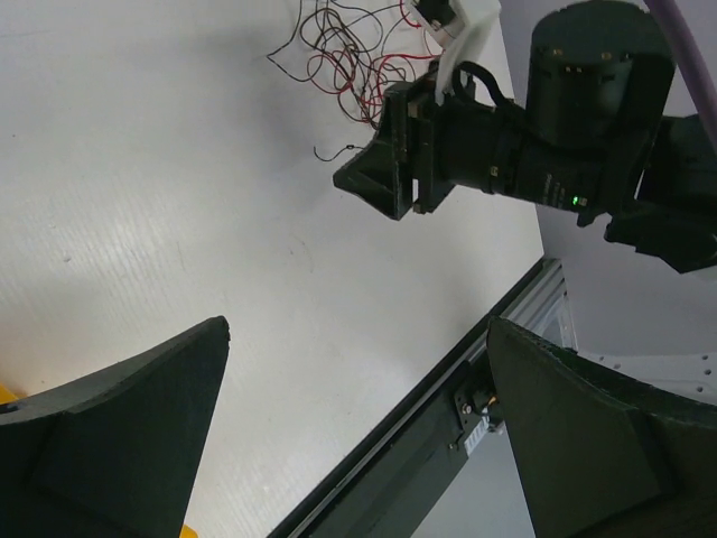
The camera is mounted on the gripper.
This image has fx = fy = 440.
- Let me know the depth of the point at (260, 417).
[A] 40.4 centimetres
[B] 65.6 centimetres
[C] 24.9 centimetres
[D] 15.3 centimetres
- [A]
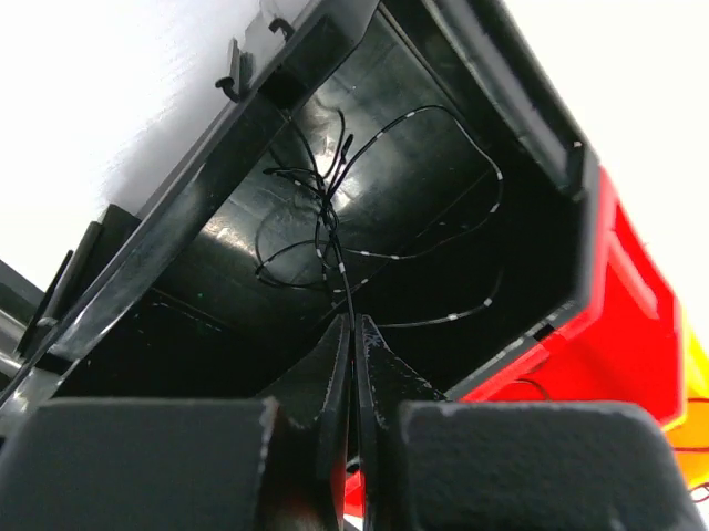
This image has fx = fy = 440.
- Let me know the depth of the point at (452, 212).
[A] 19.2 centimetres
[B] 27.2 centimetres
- [A]
